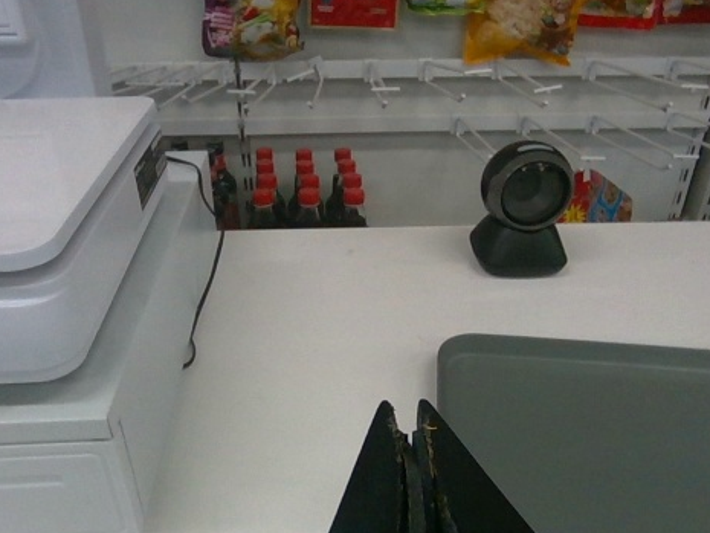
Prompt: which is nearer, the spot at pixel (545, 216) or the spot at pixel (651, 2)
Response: Looks like the spot at pixel (545, 216).

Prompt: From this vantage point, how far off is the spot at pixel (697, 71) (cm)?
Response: Roughly 112 cm.

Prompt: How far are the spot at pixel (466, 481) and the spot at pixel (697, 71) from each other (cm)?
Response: Straight line: 126 cm.

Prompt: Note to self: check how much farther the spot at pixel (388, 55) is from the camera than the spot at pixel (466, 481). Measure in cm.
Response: Close to 99 cm.

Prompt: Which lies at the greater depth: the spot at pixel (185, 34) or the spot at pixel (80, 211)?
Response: That's the spot at pixel (185, 34).

